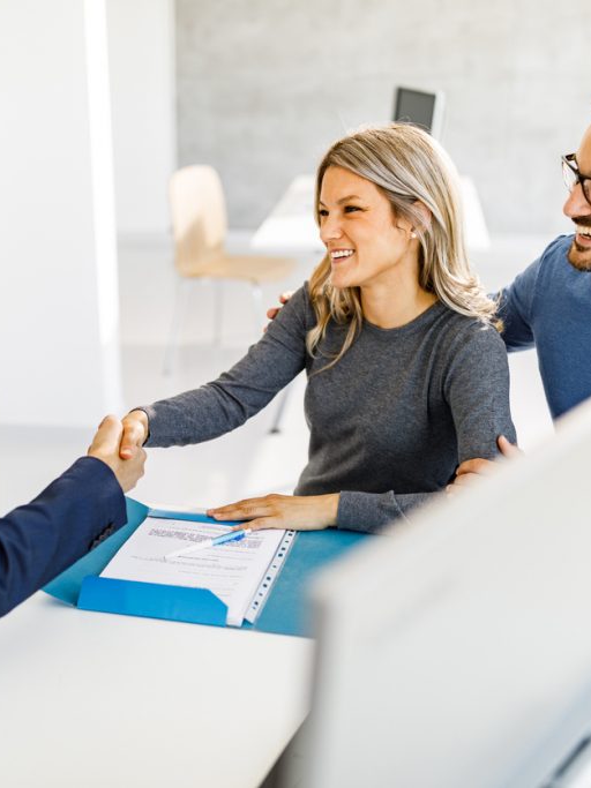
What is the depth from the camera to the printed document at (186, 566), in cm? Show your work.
Opposite edges: (132, 532), (272, 586)
Actual size parallel to the image plane ~ 22.4 cm
Size in pixels = sqrt((272 - 132)**2 + (586 - 532)**2) = 150 px
Focal length ~ 1060 px
Distance = focal length * actual size / size in pixels = 1060 * 22.4 / 150 = 158.3 cm
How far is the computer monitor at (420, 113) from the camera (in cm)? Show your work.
Opposite edges: (393, 106), (441, 115)
Actual size parallel to the image plane ~ 22.0 cm
Size in pixels = sqrt((441 - 393)**2 + (115 - 106)**2) = 49 px
Distance = focal length * actual size / size in pixels = 1060 * 22.0 / 49 = 475.9 cm
